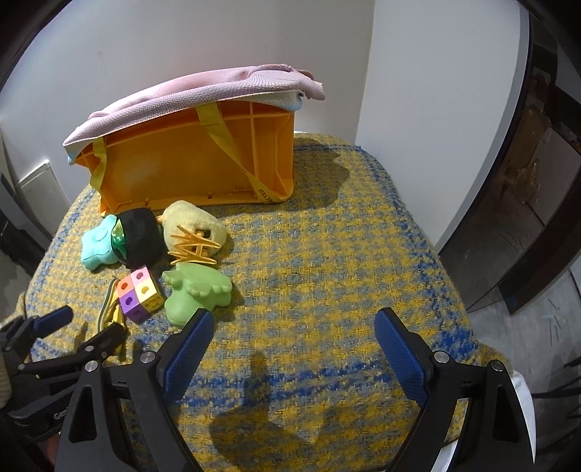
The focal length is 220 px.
Check which of point (158,260) and point (194,350) is farther from the camera. Point (158,260) lies farther out.
Which is farther from the spot the photo was taken from, point (309,248) or point (142,298)? Point (309,248) is further away.
What is the true 3D distance from point (372,304) to point (142,298)? Round it. Roughly 20 cm in a straight line.
which one is more distant point (257,289) or point (218,398) Probably point (257,289).
Distance, point (158,260) to point (309,248)? Round it. Just about 16 cm.
Quick sanity check: point (372,304) more than 31 cm out from the camera? no
